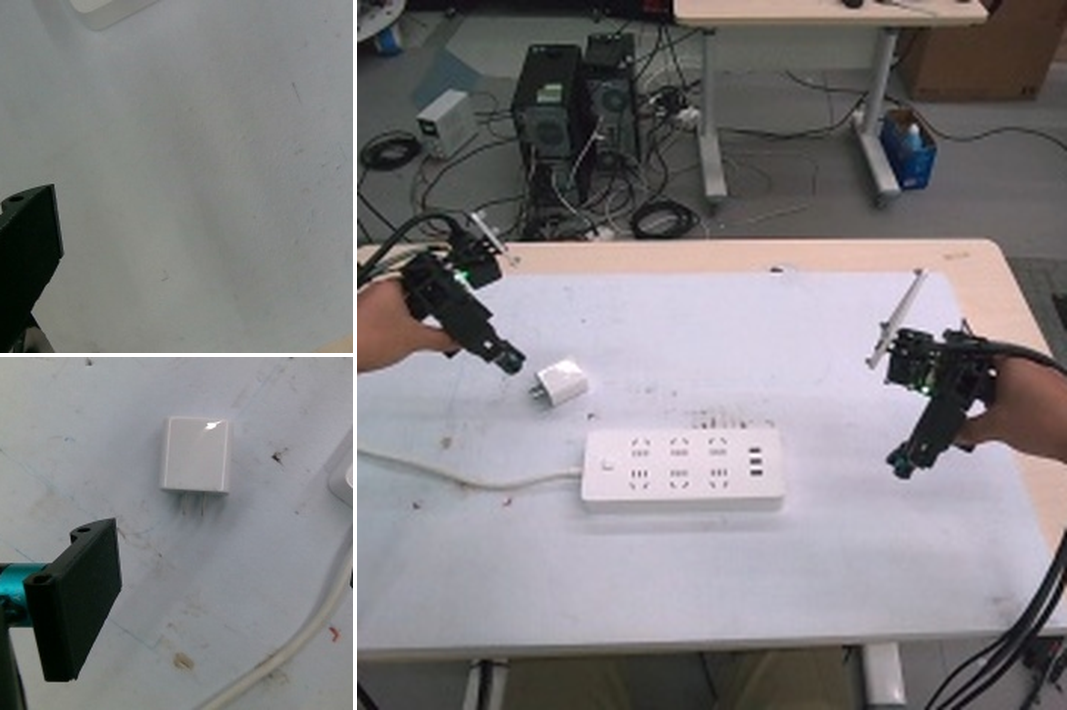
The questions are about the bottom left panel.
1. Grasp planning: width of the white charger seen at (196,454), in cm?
4.5 centimeters
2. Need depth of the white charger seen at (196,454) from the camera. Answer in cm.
21.1 centimeters
